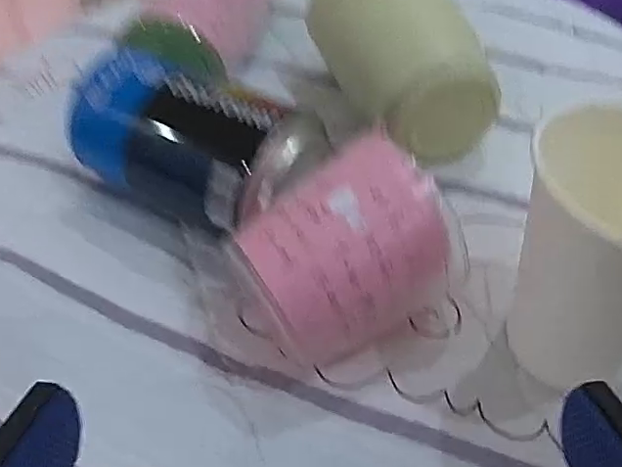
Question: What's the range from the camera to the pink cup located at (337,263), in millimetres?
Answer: Roughly 191 millimetres.

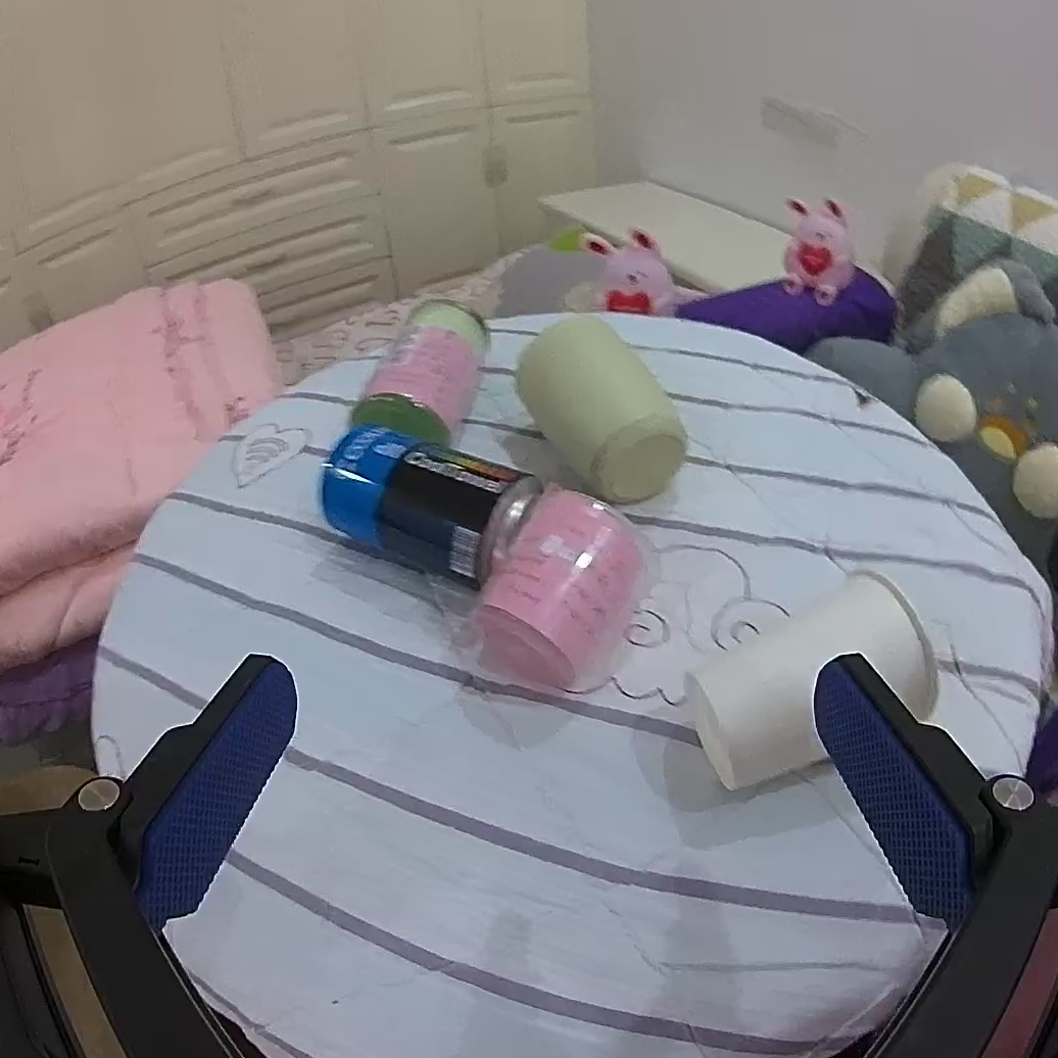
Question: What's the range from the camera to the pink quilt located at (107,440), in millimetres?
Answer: Roughly 777 millimetres.

